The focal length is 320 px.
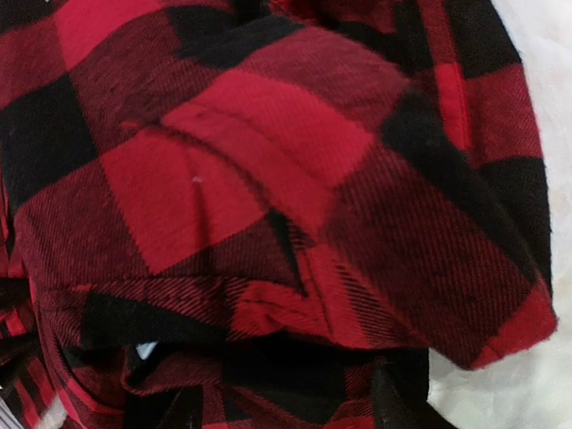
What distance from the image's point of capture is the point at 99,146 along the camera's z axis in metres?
0.079

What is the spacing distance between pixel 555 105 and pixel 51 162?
184 millimetres

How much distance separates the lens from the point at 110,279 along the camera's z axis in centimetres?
7.2

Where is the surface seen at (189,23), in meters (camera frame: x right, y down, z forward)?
(-0.029, -0.057, 0.082)

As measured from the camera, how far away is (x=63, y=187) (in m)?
0.075

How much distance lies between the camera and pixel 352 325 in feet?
0.218

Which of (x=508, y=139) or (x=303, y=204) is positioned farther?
(x=508, y=139)

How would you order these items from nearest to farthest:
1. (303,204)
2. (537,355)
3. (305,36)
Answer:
(303,204), (305,36), (537,355)

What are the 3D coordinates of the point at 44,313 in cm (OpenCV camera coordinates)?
(-6.8, 2.8, 7.1)

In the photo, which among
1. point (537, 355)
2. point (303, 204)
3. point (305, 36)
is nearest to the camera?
point (303, 204)

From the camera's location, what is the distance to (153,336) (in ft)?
0.242

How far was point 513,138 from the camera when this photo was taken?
0.079 meters

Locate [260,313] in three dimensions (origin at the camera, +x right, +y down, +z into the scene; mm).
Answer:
(-6, 24, 75)

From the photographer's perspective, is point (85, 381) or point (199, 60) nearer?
point (199, 60)

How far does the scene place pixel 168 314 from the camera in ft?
0.242

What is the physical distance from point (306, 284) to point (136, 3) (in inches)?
4.01

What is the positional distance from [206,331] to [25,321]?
0.281 metres

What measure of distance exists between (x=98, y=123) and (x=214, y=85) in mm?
45

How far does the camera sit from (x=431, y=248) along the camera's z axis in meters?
0.049

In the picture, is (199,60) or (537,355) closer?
(199,60)

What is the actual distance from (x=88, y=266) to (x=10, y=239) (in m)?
0.255

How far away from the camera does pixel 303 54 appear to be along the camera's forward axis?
62mm

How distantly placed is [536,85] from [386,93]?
4.07 inches
